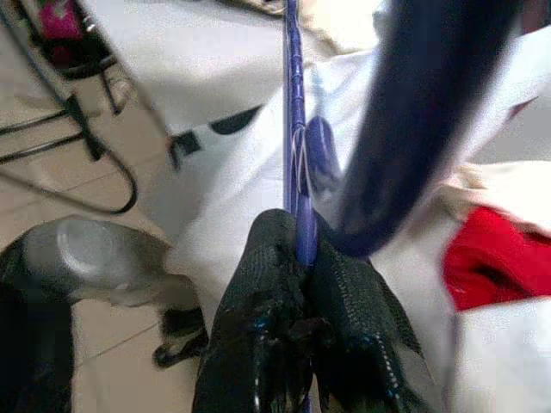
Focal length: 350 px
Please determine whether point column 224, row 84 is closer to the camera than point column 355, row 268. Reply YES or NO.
NO
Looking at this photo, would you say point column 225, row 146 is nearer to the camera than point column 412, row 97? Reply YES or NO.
NO
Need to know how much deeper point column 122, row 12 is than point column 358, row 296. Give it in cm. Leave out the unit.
37.3
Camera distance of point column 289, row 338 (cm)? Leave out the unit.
5.8
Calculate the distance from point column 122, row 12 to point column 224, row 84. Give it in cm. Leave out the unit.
19.3
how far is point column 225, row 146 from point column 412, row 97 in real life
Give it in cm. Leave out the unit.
25.9
